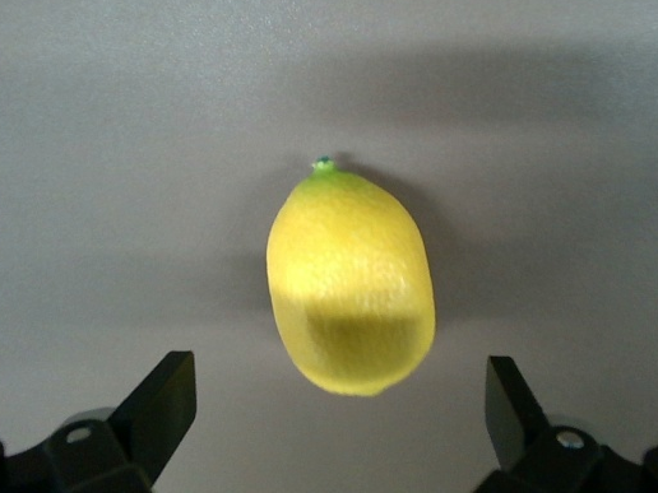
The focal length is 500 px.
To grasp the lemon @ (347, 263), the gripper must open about 2.3 inches.
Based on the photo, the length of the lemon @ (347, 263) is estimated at 3.6 inches.
